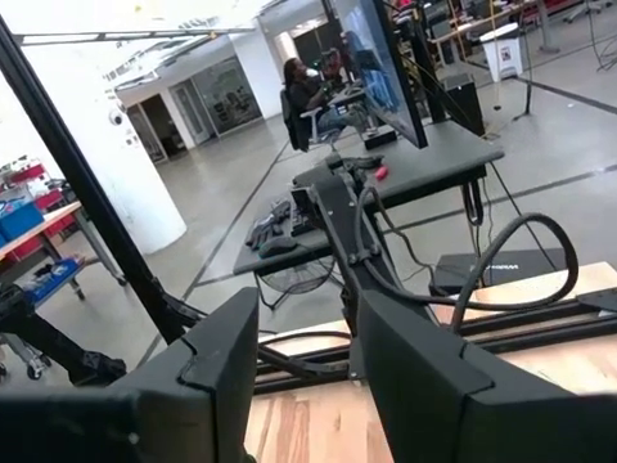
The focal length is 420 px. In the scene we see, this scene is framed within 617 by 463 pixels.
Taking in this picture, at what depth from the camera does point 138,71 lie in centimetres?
547.5

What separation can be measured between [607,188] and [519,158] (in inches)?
34.56

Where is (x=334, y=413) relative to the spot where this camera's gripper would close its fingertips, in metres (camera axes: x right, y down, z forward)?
(0.042, 0.288, 0.598)

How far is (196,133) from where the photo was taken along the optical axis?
20.267 feet

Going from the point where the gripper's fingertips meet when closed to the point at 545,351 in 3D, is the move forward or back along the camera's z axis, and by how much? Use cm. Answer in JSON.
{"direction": "forward", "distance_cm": 56.8}

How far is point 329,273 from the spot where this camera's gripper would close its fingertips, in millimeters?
2606

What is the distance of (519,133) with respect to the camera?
3894mm

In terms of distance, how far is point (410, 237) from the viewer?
9.647ft

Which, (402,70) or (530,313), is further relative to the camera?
(402,70)

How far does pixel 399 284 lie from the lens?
0.392 m

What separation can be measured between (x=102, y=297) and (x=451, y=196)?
3.370 meters

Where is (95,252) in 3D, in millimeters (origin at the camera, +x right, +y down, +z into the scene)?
(-2393, 238, 4475)

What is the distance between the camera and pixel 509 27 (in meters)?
5.368

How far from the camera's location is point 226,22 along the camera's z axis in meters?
5.532

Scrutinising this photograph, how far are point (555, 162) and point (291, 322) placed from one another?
224.5 centimetres

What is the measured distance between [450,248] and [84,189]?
234.4 cm

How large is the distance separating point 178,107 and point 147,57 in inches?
29.97

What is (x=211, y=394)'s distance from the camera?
59 millimetres

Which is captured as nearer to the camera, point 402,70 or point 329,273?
point 402,70

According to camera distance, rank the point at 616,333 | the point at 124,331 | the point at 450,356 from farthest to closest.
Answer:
the point at 124,331, the point at 616,333, the point at 450,356

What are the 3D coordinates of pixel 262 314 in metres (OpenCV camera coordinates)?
(-0.303, 0.541, 2.703)

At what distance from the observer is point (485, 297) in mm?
834

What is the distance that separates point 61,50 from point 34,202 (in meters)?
1.598

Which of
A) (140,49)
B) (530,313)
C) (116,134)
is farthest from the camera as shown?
(140,49)

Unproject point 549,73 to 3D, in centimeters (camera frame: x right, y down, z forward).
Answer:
(278.3, -183.0, 510.3)

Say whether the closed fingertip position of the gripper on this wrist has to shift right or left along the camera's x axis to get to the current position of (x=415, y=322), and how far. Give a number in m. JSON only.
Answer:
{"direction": "right", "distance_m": 0.020}
